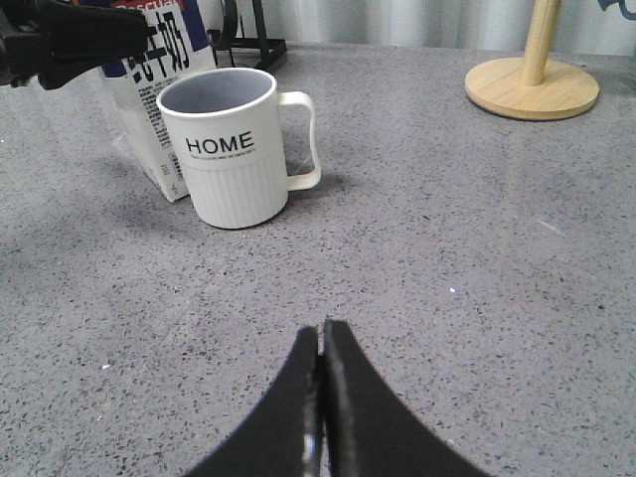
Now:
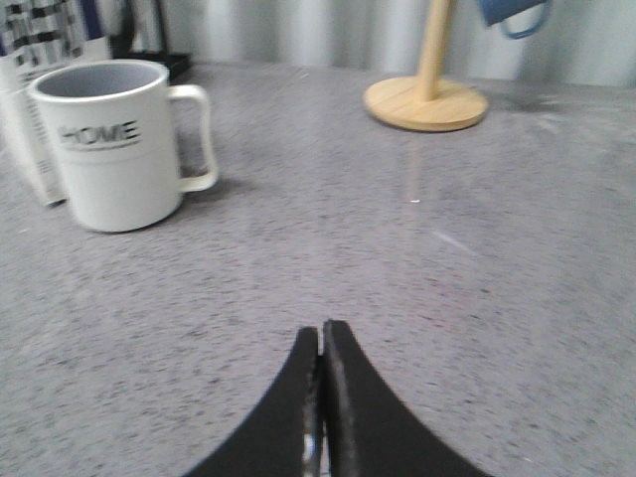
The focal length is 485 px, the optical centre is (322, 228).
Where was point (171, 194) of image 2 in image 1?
[280, 193]
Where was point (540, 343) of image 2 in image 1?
out of view
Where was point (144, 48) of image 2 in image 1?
[240, 36]
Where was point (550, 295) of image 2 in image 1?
out of view
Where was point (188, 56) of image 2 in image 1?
[282, 41]
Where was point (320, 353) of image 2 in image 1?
on the gripper
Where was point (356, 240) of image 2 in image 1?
[460, 244]
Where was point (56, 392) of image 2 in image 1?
[198, 381]
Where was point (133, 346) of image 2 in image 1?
[259, 342]
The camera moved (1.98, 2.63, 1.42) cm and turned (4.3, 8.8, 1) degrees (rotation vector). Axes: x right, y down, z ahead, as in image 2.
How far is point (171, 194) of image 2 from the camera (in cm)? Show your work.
In image 1: (280, 193)
Lens distortion: small
Without the rotation = (280, 193) rotated by (-4.3, -8.8, -1) degrees = (203, 231)
Shift in y = 231 - 194 = 37 px
Pixels from centre = 231 - 228 = 3 px
Depth = (focal length * move down - pixels from centre * move ahead) / shift = (485 * 2.63 - 3 * 1.42) / 37 = (1275.55 - 4.26) / 37 = 1271.29 / 37 = 34.4 cm
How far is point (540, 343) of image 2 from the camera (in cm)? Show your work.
In image 1: out of view, so can't triangulate
Depth by eye ≈ 24.9 cm
